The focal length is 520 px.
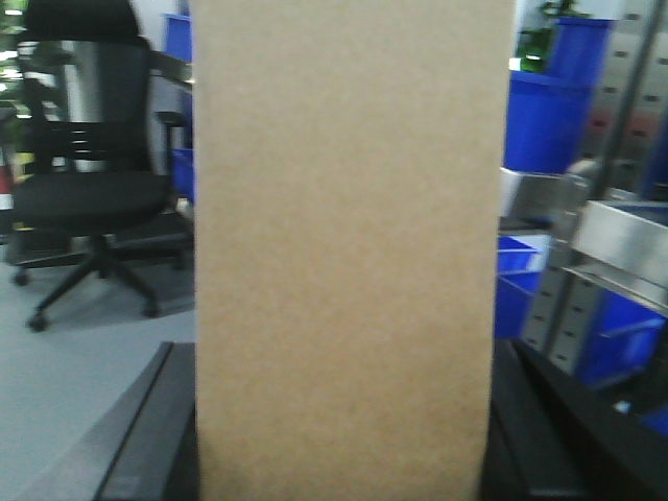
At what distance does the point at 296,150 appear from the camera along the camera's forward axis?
79 millimetres

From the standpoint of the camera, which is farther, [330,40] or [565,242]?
[565,242]

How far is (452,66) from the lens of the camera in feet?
0.257

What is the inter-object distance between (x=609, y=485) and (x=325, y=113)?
6.3 cm

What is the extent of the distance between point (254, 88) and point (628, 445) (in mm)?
72

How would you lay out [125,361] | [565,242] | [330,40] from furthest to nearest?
[125,361]
[565,242]
[330,40]

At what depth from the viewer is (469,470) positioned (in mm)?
83

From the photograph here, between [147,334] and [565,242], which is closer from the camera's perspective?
[565,242]

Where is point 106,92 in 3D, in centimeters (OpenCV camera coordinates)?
(-92.6, -57.9, 211.5)

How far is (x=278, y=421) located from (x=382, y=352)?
0.019 meters

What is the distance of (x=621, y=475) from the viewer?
0.064m

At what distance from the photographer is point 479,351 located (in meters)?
0.082

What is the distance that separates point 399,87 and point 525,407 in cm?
5.5

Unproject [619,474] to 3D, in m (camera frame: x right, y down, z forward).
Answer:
(0.035, 0.030, 0.064)

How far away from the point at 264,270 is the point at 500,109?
0.044 m

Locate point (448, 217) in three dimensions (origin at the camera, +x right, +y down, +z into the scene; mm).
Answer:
(18, -3, 81)

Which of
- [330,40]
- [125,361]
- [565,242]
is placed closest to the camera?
[330,40]

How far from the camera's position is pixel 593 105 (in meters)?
0.787

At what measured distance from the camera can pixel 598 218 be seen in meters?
0.729

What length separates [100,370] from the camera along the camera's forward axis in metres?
1.659

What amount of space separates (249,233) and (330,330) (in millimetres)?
20

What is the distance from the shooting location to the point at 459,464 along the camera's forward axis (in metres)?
0.082
